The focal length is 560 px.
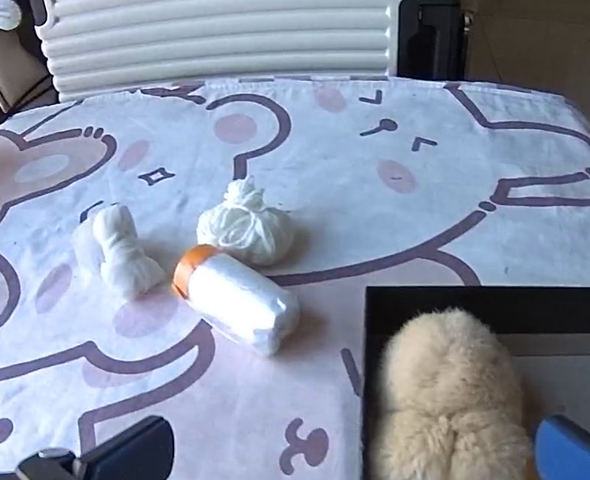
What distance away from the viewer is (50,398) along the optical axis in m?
0.349

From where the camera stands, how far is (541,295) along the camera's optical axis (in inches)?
11.49

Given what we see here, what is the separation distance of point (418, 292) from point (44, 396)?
26.1 cm

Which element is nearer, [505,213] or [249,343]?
[249,343]

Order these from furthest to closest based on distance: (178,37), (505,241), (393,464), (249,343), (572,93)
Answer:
(572,93) → (178,37) → (505,241) → (249,343) → (393,464)

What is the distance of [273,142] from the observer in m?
0.528

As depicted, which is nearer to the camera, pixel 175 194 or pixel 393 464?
pixel 393 464

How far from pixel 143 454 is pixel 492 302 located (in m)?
0.242

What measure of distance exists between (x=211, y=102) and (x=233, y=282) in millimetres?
291

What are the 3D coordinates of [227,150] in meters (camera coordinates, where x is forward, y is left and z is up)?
(0.528, 0.065, 0.085)

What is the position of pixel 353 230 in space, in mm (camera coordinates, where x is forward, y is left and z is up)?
(430, -44, 7)

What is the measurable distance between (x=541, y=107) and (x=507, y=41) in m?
0.604

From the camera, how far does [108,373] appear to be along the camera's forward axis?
0.361m

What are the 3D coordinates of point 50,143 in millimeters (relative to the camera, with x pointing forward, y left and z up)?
(588, 279, 112)

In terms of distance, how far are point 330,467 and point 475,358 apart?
107mm

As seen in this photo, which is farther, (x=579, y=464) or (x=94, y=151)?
(x=94, y=151)

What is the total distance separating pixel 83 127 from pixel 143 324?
0.996 ft

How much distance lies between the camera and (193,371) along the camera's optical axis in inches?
14.02

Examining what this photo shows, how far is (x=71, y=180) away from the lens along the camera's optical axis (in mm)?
531

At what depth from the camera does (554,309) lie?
0.978 ft

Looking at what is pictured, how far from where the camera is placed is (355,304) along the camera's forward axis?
37.8 cm

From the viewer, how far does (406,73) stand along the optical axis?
0.589 m

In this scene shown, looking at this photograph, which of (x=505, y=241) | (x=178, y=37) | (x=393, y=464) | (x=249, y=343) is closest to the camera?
(x=393, y=464)
